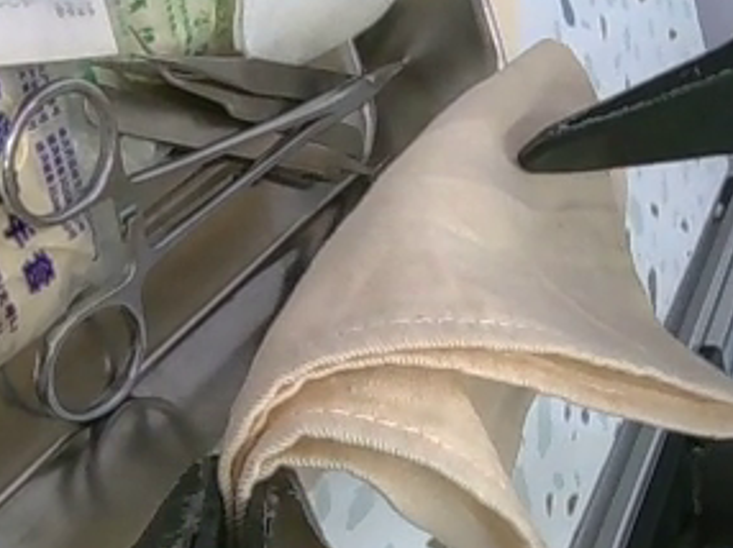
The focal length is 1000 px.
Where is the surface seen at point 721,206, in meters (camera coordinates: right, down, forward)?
(0.244, -0.046, 0.708)

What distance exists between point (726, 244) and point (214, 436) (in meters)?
0.535

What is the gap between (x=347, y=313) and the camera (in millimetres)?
141

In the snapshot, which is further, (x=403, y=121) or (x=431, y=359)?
(x=403, y=121)

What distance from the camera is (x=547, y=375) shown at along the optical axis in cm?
15.2

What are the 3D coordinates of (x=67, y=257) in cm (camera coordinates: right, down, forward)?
(-5.9, -0.3, 19.4)

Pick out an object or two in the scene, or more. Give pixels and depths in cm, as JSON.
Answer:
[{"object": "cloth", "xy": [426, 359], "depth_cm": 13.9}]

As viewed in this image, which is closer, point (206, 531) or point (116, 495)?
point (206, 531)

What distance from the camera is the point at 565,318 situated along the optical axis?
0.154 m

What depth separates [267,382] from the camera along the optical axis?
130 millimetres

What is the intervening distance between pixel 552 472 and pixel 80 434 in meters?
0.262

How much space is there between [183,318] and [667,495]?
355mm

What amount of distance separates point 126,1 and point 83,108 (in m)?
0.030

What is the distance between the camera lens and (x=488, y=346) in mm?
139

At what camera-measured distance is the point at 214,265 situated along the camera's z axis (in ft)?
0.826

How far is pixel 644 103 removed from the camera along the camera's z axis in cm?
19.6

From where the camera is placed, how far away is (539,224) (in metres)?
0.184

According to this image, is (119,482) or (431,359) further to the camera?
(119,482)
